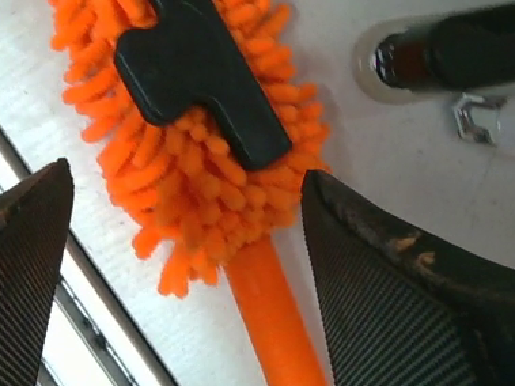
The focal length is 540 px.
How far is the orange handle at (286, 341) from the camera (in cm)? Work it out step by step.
Real span ~ 2.3 cm
Edges: (257, 353), (308, 334)
Apparent span = sqrt((308 - 257)**2 + (353 - 334)**2) = 54 px
Distance = focal length * real span / apparent span = 540 * 2.3 / 54 = 23.0 cm
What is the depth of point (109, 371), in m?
0.253
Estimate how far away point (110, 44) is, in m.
0.218
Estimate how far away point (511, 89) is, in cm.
23.9
